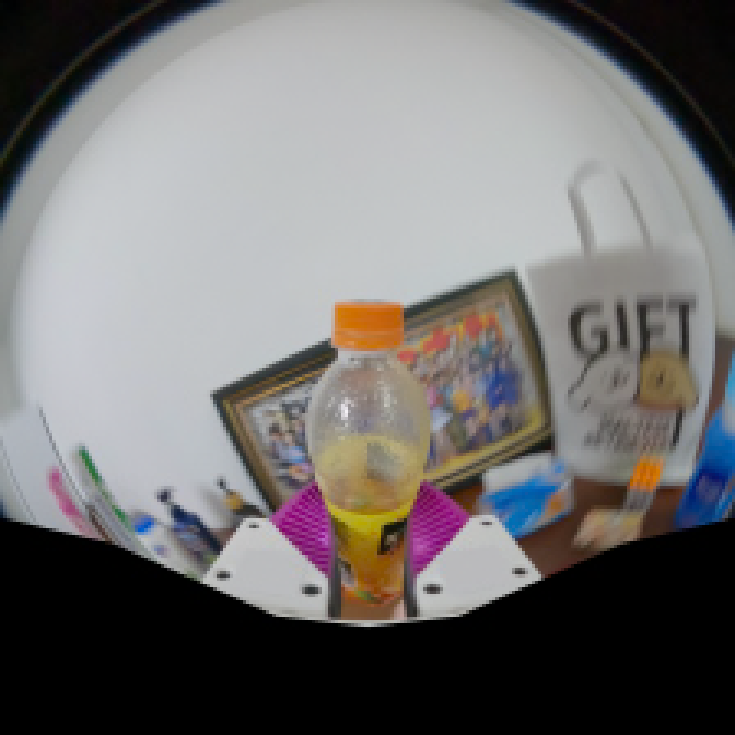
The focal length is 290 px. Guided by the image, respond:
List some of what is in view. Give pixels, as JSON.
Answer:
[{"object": "orange-capped bottle", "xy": [369, 444]}]

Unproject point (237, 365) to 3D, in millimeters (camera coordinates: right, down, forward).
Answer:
(-272, 0, 552)

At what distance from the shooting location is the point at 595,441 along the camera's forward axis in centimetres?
32.7

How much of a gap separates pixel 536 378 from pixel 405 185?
1.503ft

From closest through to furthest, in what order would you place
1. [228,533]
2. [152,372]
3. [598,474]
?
[598,474]
[152,372]
[228,533]

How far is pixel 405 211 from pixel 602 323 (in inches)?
15.98

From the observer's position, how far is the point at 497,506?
33.4 centimetres

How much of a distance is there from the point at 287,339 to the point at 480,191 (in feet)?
1.666

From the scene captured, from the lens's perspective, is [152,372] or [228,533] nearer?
[152,372]

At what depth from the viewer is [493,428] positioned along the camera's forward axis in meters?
0.492

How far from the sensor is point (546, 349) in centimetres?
36.4

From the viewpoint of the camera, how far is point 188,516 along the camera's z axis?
40.4cm

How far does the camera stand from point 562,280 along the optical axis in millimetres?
297

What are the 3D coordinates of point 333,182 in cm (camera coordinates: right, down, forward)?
(-7.3, -36.9, 48.6)

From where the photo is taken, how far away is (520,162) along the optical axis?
46.6cm

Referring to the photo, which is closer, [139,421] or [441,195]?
[441,195]

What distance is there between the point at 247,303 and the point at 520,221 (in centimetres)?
60.0

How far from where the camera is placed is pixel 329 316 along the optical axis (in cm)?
53.5
